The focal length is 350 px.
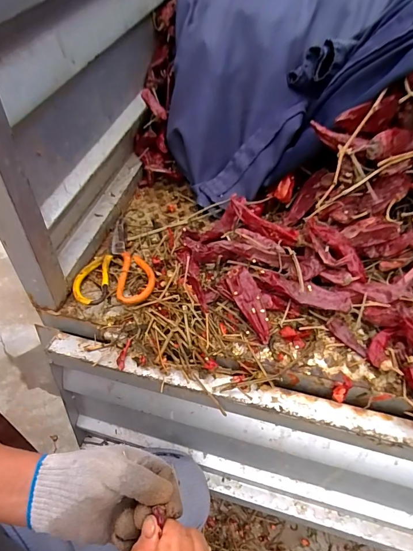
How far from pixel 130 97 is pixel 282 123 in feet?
0.840

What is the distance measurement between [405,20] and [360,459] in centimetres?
53.6

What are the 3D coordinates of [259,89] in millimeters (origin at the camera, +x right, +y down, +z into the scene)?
(72, -270, 658)

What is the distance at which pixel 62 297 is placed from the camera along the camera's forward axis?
45.9cm

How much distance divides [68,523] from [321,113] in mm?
624

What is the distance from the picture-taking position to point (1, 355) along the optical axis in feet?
3.474

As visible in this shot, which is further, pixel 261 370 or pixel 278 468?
pixel 278 468

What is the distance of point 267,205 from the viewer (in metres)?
0.637

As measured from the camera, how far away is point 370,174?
504mm

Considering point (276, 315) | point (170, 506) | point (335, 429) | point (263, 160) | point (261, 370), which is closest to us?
point (170, 506)

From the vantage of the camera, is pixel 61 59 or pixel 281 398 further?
pixel 61 59

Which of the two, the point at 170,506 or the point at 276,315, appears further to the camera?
the point at 276,315

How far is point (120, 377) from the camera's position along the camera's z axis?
1.352 ft

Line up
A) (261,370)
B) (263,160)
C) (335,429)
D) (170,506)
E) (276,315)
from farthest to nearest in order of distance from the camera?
(263,160), (276,315), (261,370), (335,429), (170,506)

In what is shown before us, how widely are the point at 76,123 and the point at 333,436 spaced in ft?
1.627

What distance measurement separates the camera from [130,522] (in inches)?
9.75

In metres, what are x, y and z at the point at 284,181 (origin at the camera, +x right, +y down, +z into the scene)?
(0.111, -0.127, 0.612)

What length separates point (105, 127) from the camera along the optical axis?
0.581 meters

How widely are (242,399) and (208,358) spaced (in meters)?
0.061

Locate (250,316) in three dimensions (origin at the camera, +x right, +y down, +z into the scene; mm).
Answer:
(51, 59, 447)

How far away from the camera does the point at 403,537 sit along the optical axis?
0.514 meters

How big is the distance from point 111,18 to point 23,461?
1.890 ft

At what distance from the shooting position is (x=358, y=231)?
0.498 m
